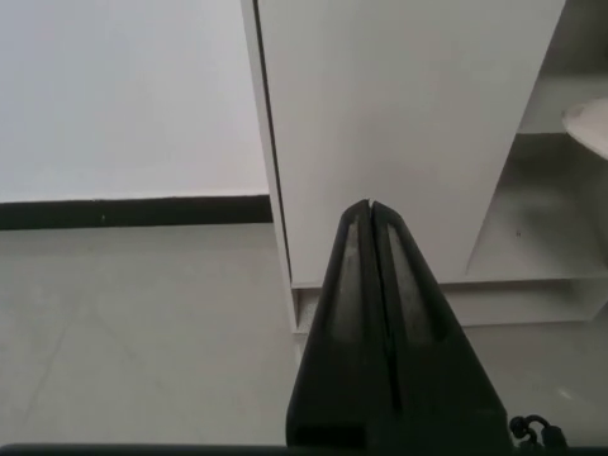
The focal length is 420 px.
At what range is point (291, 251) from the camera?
46.6 cm

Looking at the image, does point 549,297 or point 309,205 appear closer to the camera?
point 309,205

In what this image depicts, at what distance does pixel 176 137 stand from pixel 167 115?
3.6 centimetres

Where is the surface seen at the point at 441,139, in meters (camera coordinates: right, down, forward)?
(0.123, -0.079, 0.363)

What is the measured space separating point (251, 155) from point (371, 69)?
37.2cm

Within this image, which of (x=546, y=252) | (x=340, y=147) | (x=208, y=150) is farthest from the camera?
(x=208, y=150)

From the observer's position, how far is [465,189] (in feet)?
1.328

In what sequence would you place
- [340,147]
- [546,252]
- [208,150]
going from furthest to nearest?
[208,150]
[546,252]
[340,147]

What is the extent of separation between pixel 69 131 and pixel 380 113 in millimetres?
511

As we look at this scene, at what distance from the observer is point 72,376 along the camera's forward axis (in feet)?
1.941

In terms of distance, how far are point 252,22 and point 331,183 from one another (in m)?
0.158

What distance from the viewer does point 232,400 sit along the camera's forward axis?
55.6cm

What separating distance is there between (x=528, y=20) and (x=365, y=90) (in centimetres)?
12.9

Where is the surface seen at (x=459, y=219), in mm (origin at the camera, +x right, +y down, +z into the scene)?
(168, -9, 436)

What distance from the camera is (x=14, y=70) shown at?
582 mm

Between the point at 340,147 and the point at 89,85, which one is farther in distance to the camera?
the point at 89,85

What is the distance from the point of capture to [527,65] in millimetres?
312

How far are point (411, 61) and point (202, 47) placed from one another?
338mm

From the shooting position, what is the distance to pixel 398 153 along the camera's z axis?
375 mm

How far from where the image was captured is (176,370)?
0.588 metres

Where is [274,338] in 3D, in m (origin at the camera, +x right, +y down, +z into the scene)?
(-0.043, 0.162, 0.608)

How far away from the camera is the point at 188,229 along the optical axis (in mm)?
741
